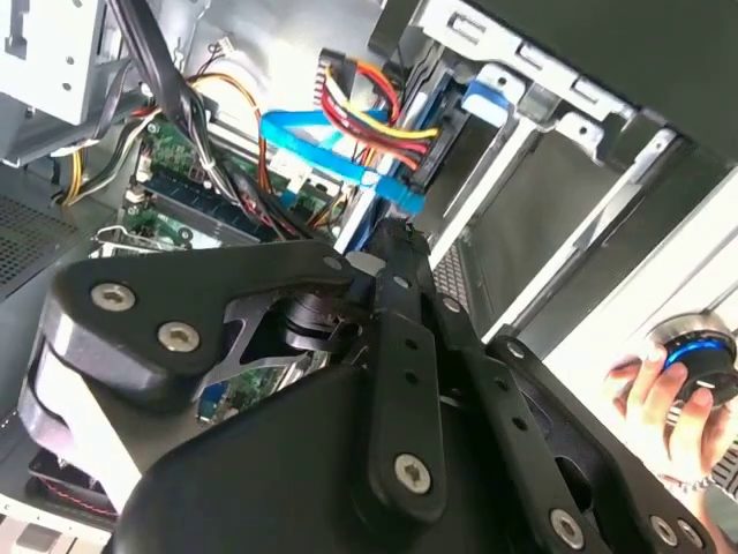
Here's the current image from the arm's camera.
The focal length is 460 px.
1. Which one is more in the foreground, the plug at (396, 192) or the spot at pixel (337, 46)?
The plug at (396, 192).
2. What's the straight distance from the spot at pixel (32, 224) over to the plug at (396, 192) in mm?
~279 mm.
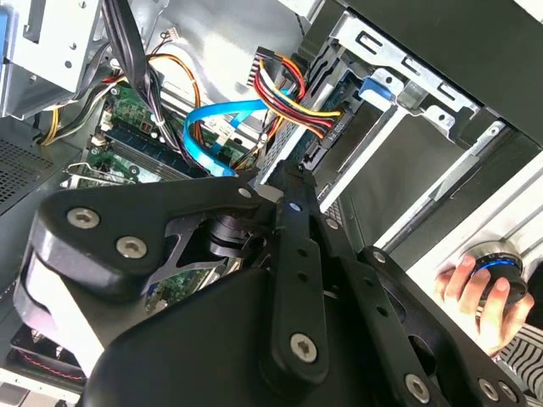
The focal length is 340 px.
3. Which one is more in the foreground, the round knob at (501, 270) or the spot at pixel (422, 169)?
The spot at pixel (422, 169).
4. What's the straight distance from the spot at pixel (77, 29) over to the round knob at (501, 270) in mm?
~460 mm.
